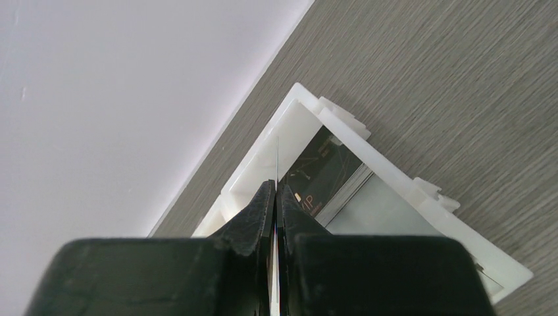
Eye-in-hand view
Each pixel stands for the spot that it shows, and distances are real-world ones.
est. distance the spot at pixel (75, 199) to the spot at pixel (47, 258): 14.8 centimeters.
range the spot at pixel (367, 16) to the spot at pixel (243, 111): 19.1 centimeters.
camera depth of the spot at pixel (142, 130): 37.2 centimeters.
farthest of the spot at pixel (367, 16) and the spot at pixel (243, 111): The spot at pixel (243, 111).
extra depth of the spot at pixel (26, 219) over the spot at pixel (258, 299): 32.6 centimeters.
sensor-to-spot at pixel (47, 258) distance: 45.9 centimeters.
